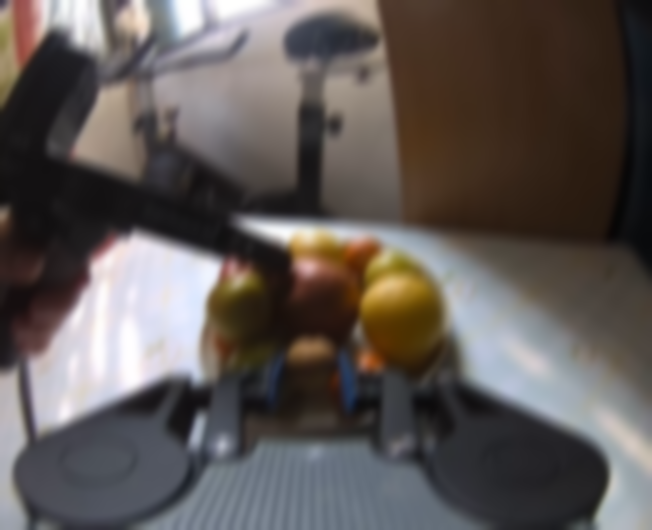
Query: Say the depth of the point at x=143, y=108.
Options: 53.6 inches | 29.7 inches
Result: 29.7 inches
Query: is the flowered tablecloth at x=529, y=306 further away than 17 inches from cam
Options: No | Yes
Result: No
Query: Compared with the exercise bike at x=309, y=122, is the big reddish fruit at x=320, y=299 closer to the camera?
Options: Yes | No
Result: Yes
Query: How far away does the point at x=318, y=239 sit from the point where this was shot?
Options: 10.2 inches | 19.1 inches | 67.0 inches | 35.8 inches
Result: 10.2 inches
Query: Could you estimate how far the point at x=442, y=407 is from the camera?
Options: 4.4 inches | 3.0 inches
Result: 3.0 inches
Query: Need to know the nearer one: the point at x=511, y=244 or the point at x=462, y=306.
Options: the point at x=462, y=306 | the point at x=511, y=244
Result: the point at x=462, y=306
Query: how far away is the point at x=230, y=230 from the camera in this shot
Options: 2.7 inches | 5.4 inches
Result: 5.4 inches
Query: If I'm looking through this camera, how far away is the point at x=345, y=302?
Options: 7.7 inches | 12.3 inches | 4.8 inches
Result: 7.7 inches
